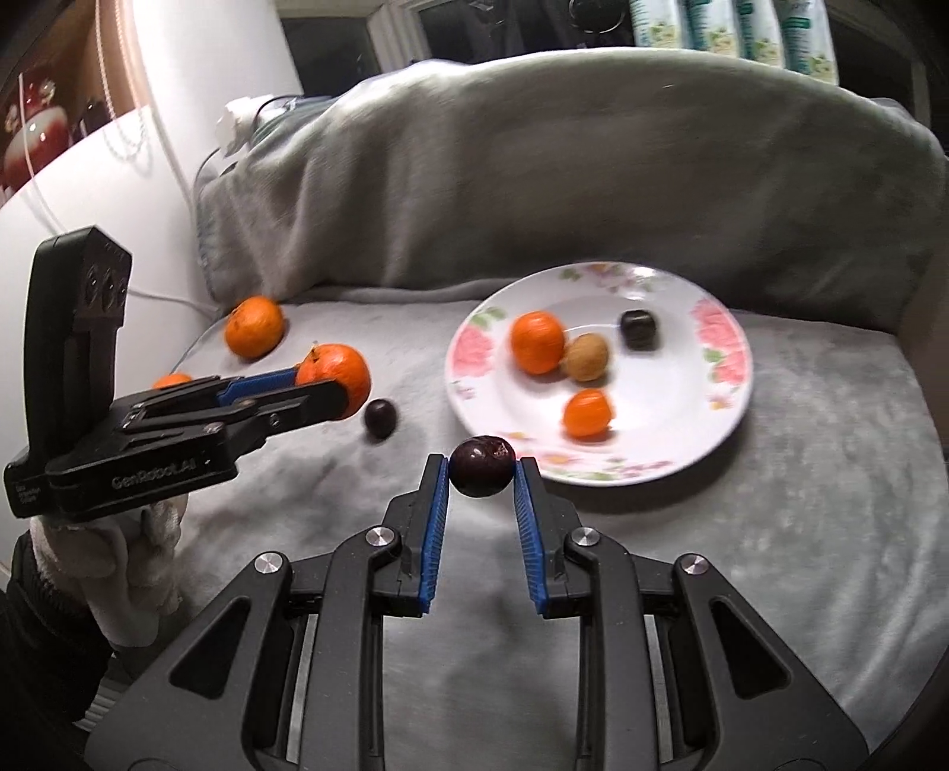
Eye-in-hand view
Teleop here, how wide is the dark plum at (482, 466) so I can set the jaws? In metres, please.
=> 0.022 m
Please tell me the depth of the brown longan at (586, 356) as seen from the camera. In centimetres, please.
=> 20.1 cm
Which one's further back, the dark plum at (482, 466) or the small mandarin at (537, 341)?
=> The small mandarin
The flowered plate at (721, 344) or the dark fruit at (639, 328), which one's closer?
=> The flowered plate
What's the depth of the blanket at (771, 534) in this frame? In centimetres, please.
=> 11.9 cm
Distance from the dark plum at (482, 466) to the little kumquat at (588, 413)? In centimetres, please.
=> 8.4 cm
